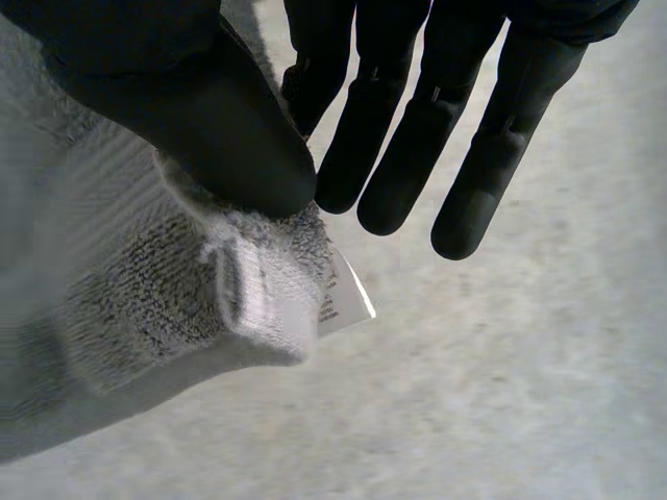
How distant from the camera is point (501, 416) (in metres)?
0.698

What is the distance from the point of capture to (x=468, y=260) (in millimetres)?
688

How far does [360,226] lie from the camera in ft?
2.023

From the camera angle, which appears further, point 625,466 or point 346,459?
point 625,466

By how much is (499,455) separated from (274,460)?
39.4cm

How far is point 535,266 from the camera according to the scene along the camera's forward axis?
739 mm

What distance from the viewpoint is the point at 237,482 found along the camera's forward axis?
1.767 feet

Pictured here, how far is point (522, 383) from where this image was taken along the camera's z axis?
0.717m

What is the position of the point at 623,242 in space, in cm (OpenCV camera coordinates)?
(59.6, -0.9, 82.5)

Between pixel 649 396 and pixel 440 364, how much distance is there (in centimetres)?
52.1

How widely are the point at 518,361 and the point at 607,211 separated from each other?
1.190ft

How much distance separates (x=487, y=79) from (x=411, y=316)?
43.6cm

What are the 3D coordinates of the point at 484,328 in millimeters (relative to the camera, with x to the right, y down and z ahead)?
(261, 139, 693)

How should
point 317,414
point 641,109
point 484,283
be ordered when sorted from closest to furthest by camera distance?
point 317,414, point 484,283, point 641,109

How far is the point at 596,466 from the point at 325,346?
60.7 centimetres

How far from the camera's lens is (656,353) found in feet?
2.774

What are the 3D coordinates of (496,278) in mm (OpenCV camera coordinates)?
(287, 55, 706)

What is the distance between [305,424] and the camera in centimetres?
57.5

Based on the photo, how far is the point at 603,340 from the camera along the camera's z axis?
79.3cm

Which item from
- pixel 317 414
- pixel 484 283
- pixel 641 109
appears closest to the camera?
pixel 317 414

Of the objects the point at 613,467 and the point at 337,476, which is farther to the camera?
the point at 613,467

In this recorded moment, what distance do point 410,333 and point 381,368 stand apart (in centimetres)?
6.9

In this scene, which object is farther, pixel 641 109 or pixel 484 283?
pixel 641 109
